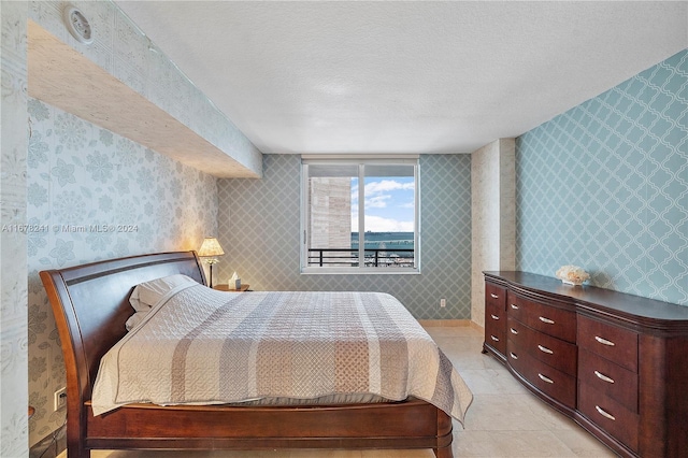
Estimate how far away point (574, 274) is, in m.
2.594
